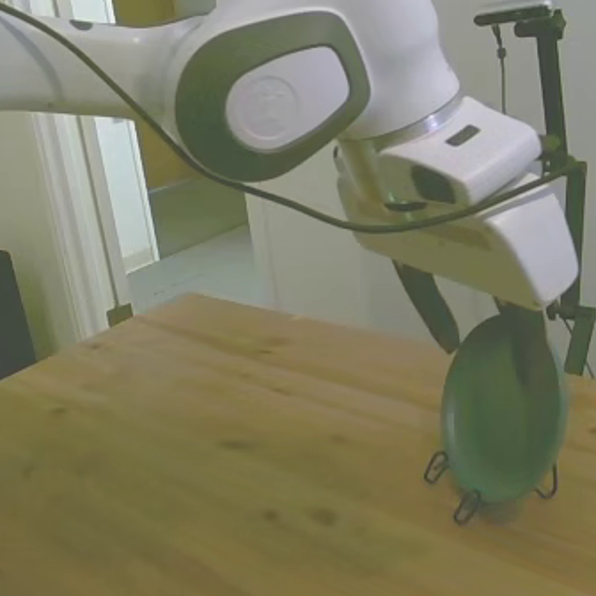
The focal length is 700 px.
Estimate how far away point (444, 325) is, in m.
0.561
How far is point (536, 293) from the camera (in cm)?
40.6
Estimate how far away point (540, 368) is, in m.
0.490
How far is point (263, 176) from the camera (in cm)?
39.8
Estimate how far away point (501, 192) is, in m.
0.400
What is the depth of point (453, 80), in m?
0.430
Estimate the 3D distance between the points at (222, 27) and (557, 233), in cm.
22.3
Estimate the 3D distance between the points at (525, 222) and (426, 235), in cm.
9.0
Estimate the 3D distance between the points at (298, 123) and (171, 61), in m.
0.086
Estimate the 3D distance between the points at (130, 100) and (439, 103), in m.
0.206
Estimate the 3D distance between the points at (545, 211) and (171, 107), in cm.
22.1
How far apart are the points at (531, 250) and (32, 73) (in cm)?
32.2
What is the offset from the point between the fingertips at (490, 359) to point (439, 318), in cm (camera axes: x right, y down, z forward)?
-3.5, -2.8, 2.2
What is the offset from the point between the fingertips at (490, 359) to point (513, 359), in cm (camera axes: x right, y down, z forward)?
0.1, -1.1, -5.1
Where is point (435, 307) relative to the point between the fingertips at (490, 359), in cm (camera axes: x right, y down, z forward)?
-3.8, -3.7, 1.8
